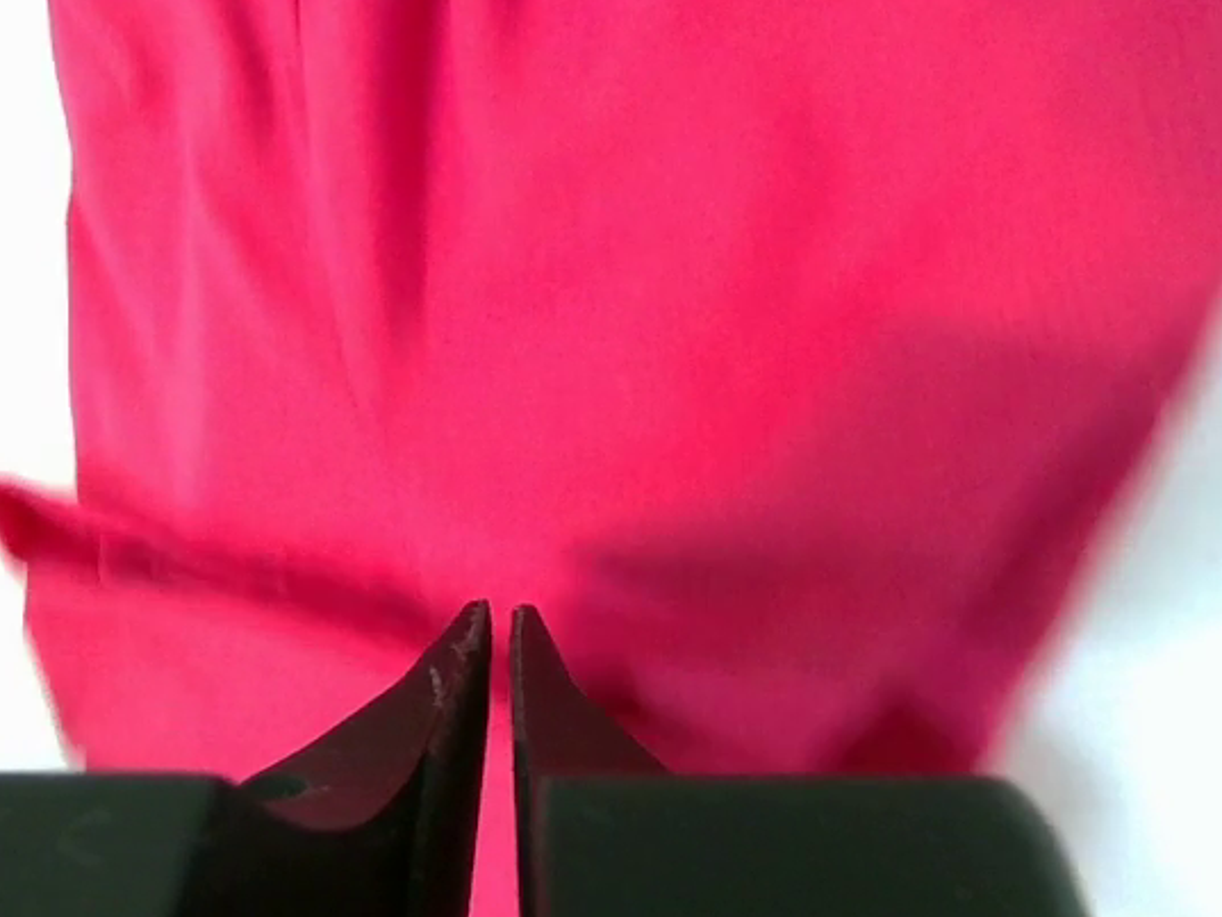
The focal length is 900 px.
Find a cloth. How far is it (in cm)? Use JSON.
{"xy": [738, 321], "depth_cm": 14.2}
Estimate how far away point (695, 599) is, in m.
0.154
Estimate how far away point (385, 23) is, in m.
0.148
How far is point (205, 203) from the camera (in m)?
0.176
